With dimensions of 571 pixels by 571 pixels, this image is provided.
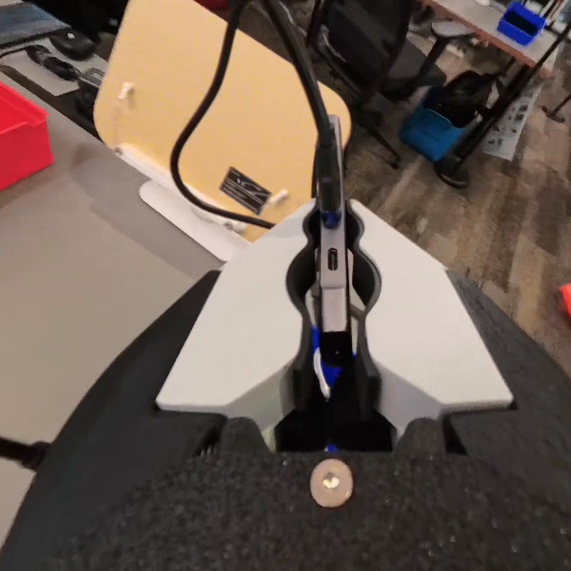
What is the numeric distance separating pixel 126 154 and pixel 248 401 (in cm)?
53.6

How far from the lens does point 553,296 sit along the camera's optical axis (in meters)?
1.682

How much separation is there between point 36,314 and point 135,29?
0.400 m

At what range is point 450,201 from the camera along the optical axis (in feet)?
6.140

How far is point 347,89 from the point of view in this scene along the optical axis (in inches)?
84.87

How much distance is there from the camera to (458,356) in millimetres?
70

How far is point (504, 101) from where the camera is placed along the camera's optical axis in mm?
1782

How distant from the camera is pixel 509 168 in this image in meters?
2.179

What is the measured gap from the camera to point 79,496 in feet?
0.202

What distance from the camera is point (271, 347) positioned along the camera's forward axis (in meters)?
0.077

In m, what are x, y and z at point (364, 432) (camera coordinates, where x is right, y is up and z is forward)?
(0.097, -0.164, 0.424)

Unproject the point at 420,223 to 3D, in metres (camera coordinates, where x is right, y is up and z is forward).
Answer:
(0.719, 0.334, 1.733)

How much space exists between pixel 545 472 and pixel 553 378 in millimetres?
19

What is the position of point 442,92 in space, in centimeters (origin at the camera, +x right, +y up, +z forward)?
(90.6, 110.9, 178.3)

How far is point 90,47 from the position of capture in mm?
775

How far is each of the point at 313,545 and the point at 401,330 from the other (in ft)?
0.138

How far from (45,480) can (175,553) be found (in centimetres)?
2.7
